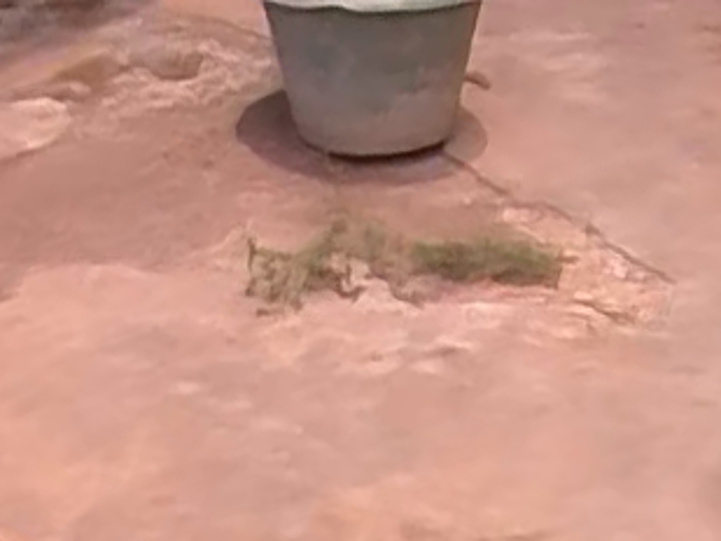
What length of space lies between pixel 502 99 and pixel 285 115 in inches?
11.11

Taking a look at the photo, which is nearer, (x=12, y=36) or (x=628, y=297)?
(x=628, y=297)

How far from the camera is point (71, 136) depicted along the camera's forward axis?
1.414 meters

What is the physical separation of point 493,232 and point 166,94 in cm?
43.2

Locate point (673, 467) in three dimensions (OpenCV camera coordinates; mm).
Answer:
(243, 153, 1028)

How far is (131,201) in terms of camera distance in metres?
1.351

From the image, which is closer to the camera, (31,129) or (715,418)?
(715,418)

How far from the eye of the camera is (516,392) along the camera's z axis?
43.01 inches

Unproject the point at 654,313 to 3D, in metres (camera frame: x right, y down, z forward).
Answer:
(0.265, 0.039, 1.185)

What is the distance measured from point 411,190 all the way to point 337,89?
131 millimetres

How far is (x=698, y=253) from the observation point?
1262 millimetres

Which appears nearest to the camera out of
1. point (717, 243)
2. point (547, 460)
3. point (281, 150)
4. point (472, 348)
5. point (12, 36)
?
point (547, 460)

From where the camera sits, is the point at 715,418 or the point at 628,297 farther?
the point at 628,297

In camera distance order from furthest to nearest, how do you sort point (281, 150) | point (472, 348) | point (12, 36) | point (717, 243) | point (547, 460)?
point (12, 36), point (281, 150), point (717, 243), point (472, 348), point (547, 460)

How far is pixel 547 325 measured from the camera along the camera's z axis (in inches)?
45.86

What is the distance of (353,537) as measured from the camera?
0.945 metres

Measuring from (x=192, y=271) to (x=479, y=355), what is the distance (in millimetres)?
285

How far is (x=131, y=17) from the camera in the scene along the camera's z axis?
164.3 centimetres

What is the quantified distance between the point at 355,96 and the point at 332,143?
0.253 ft

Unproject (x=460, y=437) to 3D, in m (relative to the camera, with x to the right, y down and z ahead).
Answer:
(0.079, 0.131, 1.038)

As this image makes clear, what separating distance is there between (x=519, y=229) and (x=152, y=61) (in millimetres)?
527

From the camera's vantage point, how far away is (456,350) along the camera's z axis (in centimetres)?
112.2

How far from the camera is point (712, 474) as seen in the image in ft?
3.336
